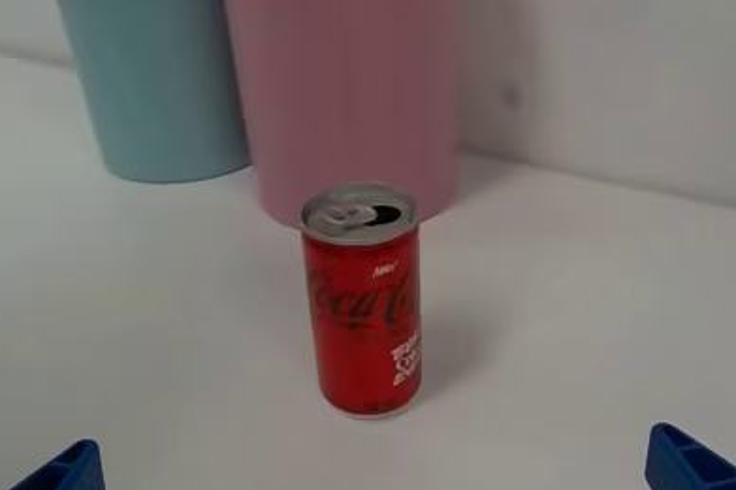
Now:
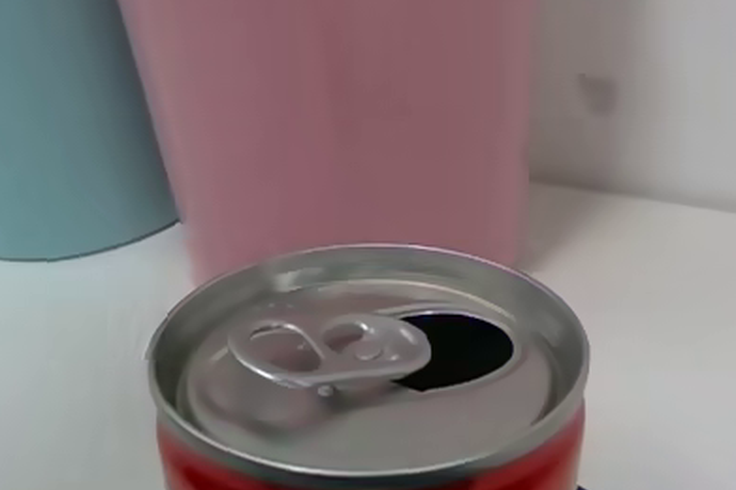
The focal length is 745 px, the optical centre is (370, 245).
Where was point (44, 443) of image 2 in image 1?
[174, 269]
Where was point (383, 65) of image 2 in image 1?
[364, 76]
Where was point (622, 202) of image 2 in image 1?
[524, 167]
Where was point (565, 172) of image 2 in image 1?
[493, 147]
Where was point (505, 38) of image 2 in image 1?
[434, 64]
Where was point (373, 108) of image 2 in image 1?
[359, 98]
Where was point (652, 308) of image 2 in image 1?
[520, 223]
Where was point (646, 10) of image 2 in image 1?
[536, 48]
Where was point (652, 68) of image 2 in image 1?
[541, 84]
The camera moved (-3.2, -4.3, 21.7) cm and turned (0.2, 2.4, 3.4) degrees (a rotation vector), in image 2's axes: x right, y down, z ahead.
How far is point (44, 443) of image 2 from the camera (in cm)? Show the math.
Same point in image 1: (174, 269)
Lens distortion: small
Without the rotation = (174, 269) rotated by (-0.2, -2.4, -3.4) degrees = (142, 285)
Shift in y = 285 - 443 = -158 px
Pixels from centre = 285 - 245 = 40 px
Depth = (focal length · move down - pixels from centre · move ahead) / shift = (745 · (-4.3) - 40 · 21.7) / (-158) = (-3203.5 - 868) / (-158) = -4071.5 / (-158) = 25.8 cm
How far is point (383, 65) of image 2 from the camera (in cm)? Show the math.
Same point in image 1: (364, 76)
Lens distortion: small
Without the rotation = (364, 76) rotated by (-0.2, -2.4, -3.4) degrees = (323, 80)
Shift in x = 323 - 383 = -60 px
Pixels from centre = 323 - 370 = -47 px
Depth = (focal length · move right - pixels from centre · move ahead) / shift = (745 · (-3.2) - (-47) · 21.7) / (-60) = (-2384 - (-1019.9)) / (-60) = -1364.1 / (-60) = 22.7 cm
